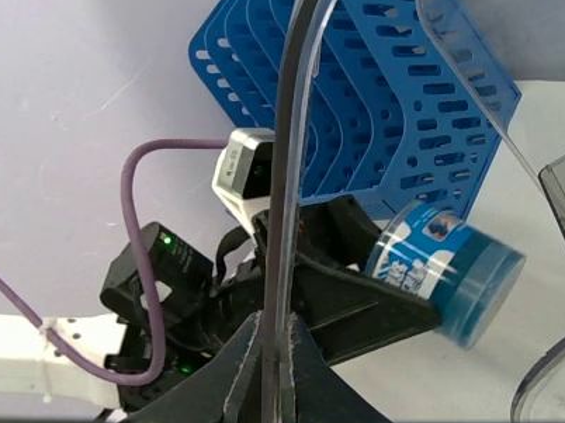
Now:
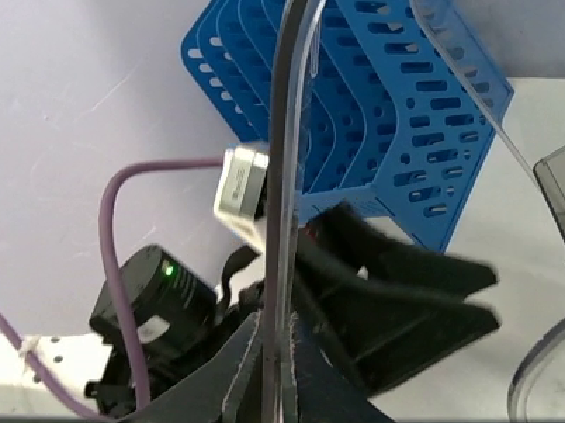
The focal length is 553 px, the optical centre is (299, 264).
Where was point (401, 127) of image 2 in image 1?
[408, 129]
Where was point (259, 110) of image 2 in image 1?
[266, 111]
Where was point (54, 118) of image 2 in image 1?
[62, 118]
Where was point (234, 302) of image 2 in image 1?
moved
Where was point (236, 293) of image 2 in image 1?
moved
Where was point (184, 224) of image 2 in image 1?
[190, 224]
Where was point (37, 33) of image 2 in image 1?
[46, 33]
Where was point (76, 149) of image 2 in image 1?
[84, 149]
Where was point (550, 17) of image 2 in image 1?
[558, 20]
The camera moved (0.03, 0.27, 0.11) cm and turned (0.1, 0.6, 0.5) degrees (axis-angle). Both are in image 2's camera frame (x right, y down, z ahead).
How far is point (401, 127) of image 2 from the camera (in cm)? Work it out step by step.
Match in image 1: (408, 129)
Lens distortion: small
Without the rotation = (408, 129) rotated by (-0.1, -0.6, -0.5) degrees = (401, 129)
Shift in y = 129 − 127 = 2 px, too small to triangulate
Depth by eye ≈ 57.6 cm
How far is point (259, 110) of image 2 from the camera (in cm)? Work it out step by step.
Match in image 1: (266, 111)
Lens distortion: small
Without the rotation = (266, 111) rotated by (-0.1, -0.6, -0.5) degrees = (259, 112)
Shift in y = 112 − 110 = 2 px, too small to triangulate
Depth by eye ≈ 78.0 cm
